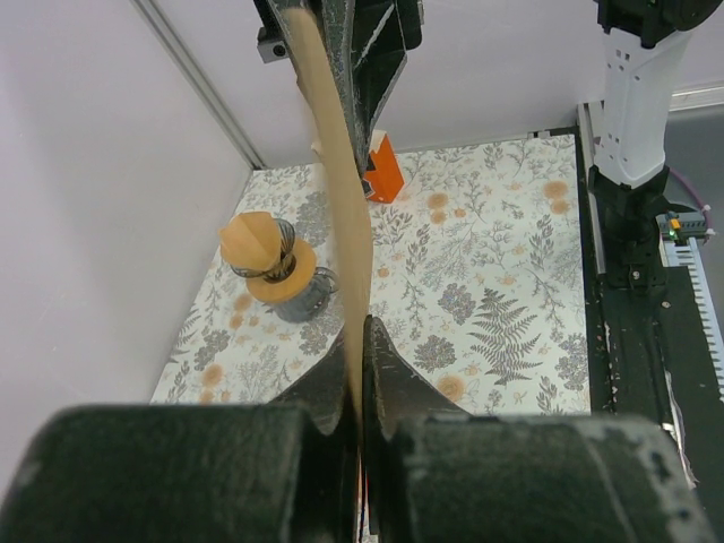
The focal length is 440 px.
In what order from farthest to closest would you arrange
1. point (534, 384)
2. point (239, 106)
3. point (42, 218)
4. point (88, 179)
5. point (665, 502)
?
point (239, 106)
point (88, 179)
point (42, 218)
point (534, 384)
point (665, 502)

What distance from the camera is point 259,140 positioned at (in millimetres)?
1052

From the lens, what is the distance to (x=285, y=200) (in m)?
0.968

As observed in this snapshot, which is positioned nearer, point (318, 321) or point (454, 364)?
point (454, 364)

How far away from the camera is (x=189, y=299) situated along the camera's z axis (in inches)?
34.96

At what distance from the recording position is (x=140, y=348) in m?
0.778

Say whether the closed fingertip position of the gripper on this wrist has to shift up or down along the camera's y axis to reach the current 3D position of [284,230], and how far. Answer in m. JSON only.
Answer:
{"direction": "up", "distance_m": 0.083}

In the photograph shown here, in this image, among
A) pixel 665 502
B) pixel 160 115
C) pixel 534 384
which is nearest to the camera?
pixel 665 502

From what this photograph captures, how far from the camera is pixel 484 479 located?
0.099 ft

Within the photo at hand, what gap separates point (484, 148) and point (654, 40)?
475mm

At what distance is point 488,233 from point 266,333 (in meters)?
0.420

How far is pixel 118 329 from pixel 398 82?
68.2 centimetres

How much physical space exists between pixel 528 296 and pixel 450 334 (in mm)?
128

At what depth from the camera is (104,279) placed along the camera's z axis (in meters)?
0.718

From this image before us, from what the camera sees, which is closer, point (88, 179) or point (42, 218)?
point (42, 218)

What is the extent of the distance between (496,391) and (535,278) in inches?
7.37

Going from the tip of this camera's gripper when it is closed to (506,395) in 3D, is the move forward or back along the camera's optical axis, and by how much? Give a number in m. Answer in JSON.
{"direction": "forward", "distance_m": 0.442}

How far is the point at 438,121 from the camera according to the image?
0.919 m

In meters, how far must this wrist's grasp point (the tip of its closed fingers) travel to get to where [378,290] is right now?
0.605

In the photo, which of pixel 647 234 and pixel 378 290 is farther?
pixel 378 290

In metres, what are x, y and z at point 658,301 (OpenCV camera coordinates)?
(0.389, 0.039, 0.589)

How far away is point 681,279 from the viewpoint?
596 millimetres

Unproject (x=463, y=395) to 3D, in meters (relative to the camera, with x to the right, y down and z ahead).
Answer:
(0.130, 0.169, 0.610)

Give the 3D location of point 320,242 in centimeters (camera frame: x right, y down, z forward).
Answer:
(-9.3, -5.8, 86.2)

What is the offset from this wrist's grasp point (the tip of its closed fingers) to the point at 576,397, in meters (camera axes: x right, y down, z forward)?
(0.267, 0.140, 0.412)

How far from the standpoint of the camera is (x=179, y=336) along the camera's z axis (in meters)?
0.845

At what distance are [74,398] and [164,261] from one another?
278mm
